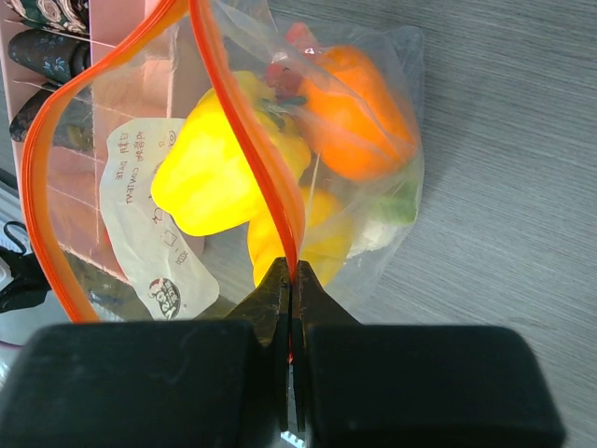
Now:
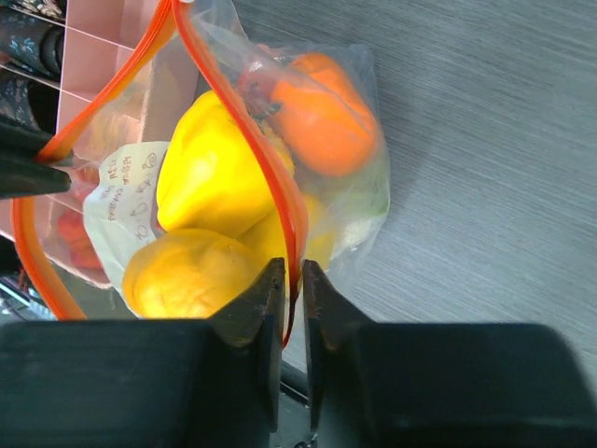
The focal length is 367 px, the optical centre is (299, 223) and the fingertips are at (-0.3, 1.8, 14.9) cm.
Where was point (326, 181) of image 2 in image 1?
[348, 185]
